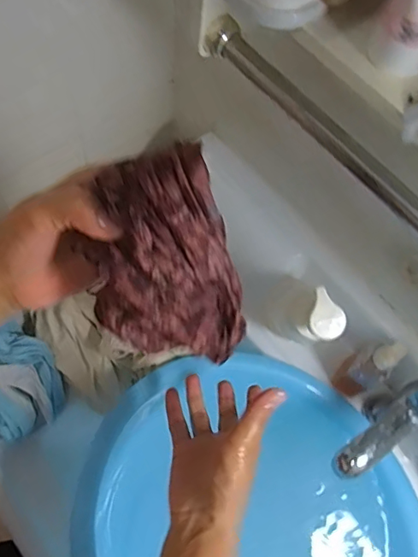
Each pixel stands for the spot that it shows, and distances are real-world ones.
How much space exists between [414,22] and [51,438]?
1.671 ft

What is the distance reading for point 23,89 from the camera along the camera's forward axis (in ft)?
1.68

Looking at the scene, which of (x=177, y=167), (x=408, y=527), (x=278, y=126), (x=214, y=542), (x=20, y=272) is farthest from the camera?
(x=278, y=126)

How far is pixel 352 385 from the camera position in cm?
62.5

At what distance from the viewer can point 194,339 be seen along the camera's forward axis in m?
0.31

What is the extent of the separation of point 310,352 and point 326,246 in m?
0.13

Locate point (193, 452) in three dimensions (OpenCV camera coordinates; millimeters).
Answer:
(-14, 146, 416)

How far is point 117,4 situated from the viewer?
0.51m

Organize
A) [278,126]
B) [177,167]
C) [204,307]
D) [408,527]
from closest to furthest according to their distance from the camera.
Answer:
[177,167] < [204,307] < [408,527] < [278,126]

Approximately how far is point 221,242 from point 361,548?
0.45m

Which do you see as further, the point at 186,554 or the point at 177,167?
the point at 186,554

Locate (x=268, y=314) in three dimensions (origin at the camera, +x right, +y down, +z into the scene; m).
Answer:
(0.073, 0.048, 0.653)

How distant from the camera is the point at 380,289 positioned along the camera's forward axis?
1.937 ft

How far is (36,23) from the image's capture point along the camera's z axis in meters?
0.48

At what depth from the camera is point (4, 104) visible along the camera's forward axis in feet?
1.68

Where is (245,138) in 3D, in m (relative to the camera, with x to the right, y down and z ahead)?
(0.044, -0.178, 0.671)

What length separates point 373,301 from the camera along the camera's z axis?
0.60 m

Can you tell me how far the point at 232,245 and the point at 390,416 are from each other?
28.7cm

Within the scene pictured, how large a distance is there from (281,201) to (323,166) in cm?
6.4

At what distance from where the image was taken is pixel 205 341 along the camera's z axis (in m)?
0.32

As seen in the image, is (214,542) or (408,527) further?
(408,527)

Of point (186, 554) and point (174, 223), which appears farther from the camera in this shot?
point (186, 554)

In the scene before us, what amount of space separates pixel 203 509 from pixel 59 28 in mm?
453
